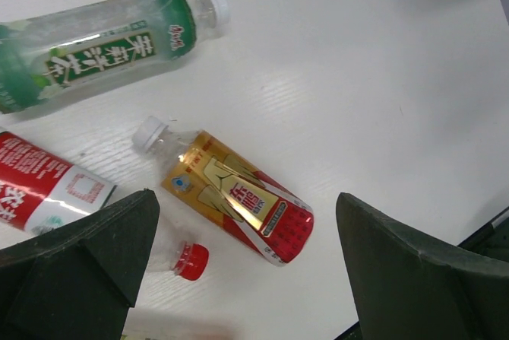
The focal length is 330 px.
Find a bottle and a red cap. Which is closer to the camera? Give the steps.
Bottle: at (30, 58), depth: about 23.9 cm
Red cap: at (194, 258), depth: about 29.1 cm
Compare the depths: 23.9 < 29.1
Closer: bottle
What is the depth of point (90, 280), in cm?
9.0
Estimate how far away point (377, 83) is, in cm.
44.1
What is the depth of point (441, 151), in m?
0.476
